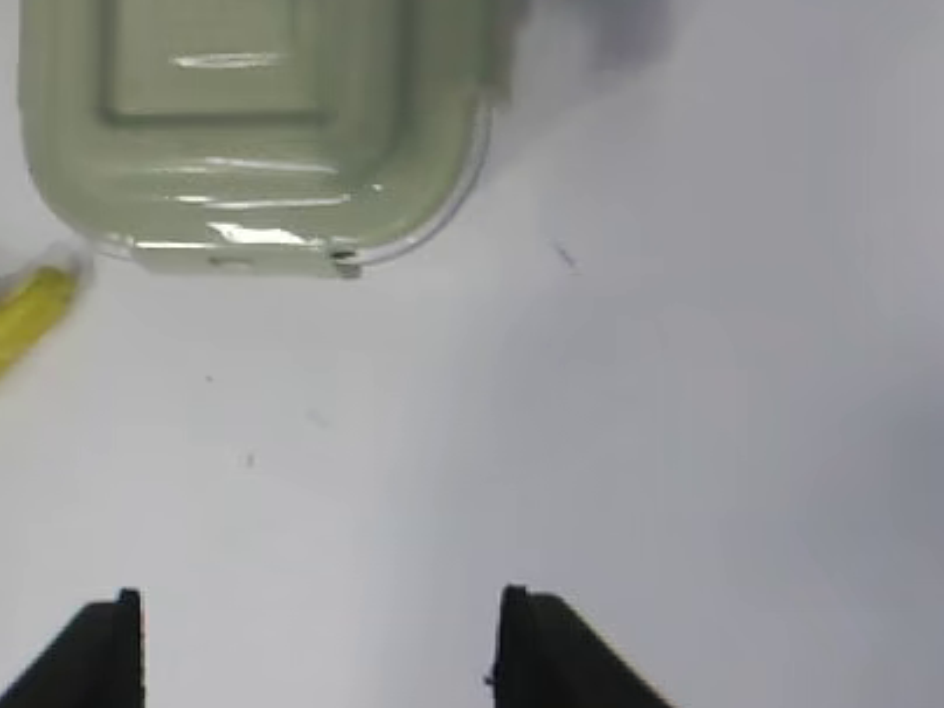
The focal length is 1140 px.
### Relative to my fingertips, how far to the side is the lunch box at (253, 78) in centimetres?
0.9 centimetres to the left

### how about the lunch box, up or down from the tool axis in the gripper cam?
up

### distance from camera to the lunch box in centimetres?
22.6 centimetres

